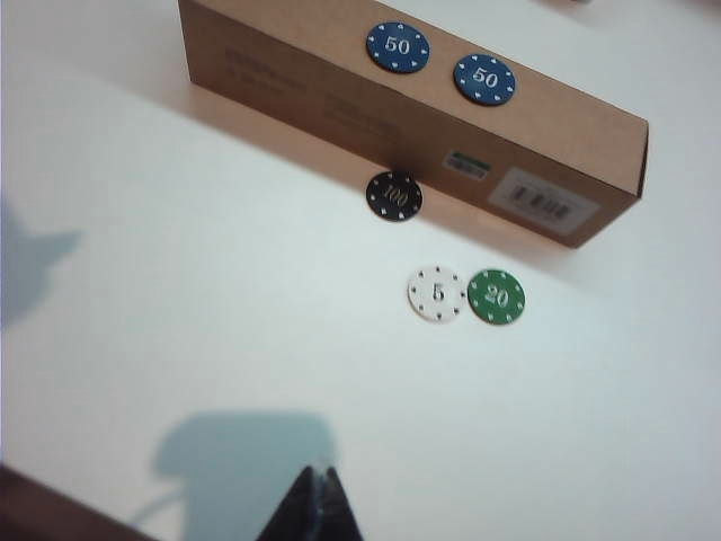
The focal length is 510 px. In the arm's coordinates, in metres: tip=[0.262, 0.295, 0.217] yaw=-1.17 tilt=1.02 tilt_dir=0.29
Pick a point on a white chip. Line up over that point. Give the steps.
White chip: at (436, 293)
Spot straight below the gripper: (289, 501)
Gap right in the picture: about 0.082 m
Gap up in the picture: about 0.120 m
Picture right, in the arm's axes = (cos(yaw), sin(yaw)) = (cos(-1.17), sin(-1.17)) = (0.390, -0.921)
Picture up, in the arm's axes = (-sin(yaw), cos(yaw)) = (0.921, 0.390)
Move = gap right * picture right + gap up * picture up = 0.082 * (0.390, -0.921) + 0.120 * (0.921, 0.390) = (0.143, -0.029) m
Goal = tip + move = (0.262, 0.295) + (0.143, -0.029) = (0.405, 0.266) m
Distance to move = sqrt(0.143^2 + (-0.029)^2) = 0.146 m
Lined up before moving (within 0.02 m)? 0.146 >= 0.02, so no
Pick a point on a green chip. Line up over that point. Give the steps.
Green chip: at (496, 295)
Spot straight below the gripper: (289, 501)
Gap right in the picture: about 0.123 m
Gap up in the picture: about 0.123 m
Picture right, in the arm's axes = (cos(yaw), sin(yaw)) = (cos(-1.17), sin(-1.17)) = (0.390, -0.921)
Picture up, in the arm's axes = (-sin(yaw), cos(yaw)) = (0.921, 0.390)
Move = gap right * picture right + gap up * picture up = 0.123 * (0.390, -0.921) + 0.123 * (0.921, 0.390) = (0.161, -0.065) m
Goal = tip + move = (0.262, 0.295) + (0.161, -0.065) = (0.423, 0.230) m
Distance to move = sqrt(0.161^2 + (-0.065)^2) = 0.174 m
Lined up before moving (within 0.02 m)? 0.174 >= 0.02, so no
